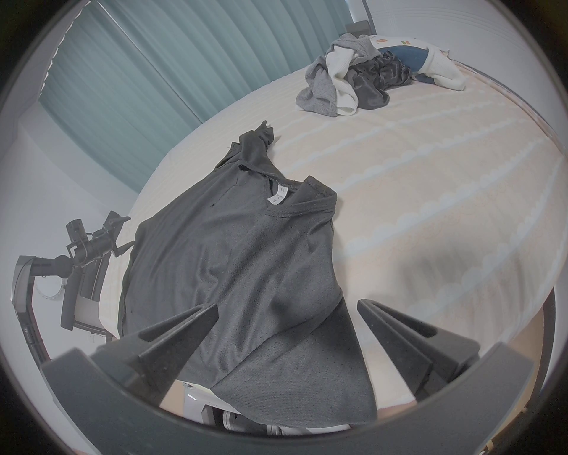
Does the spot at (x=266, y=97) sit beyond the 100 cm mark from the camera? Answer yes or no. No
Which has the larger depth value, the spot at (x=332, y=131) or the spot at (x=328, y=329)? The spot at (x=332, y=131)
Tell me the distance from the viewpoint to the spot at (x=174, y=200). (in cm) About 37.7 cm
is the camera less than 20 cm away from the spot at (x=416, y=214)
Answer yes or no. Yes
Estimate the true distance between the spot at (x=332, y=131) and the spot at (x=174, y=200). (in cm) About 42.8 cm
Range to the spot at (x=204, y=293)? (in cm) About 18.2 cm
